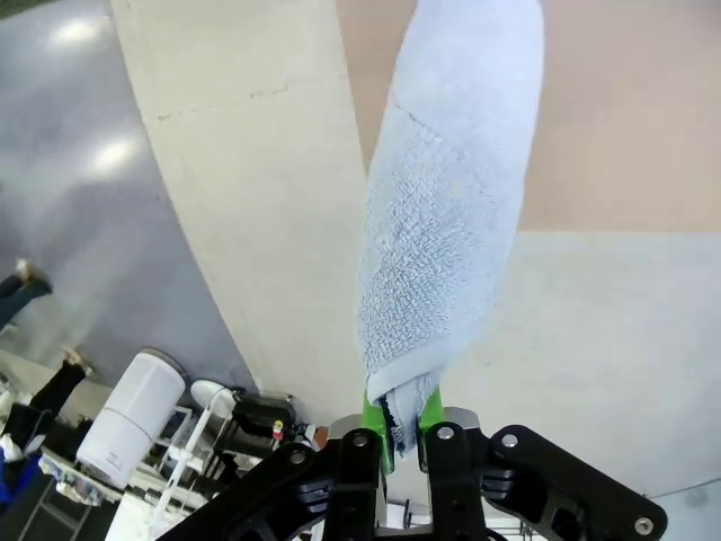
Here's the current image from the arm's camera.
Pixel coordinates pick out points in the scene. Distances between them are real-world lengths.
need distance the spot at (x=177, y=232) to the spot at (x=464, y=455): about 1.79 m
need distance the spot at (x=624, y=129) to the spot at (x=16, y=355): about 5.26 m
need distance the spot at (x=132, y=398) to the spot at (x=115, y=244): about 0.94 m
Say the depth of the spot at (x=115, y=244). about 1.83 m
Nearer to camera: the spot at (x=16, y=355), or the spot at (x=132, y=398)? the spot at (x=132, y=398)
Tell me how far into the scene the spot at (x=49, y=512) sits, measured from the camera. about 3.14 m
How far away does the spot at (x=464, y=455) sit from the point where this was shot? about 0.10 m
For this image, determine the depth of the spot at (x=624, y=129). about 0.30 m
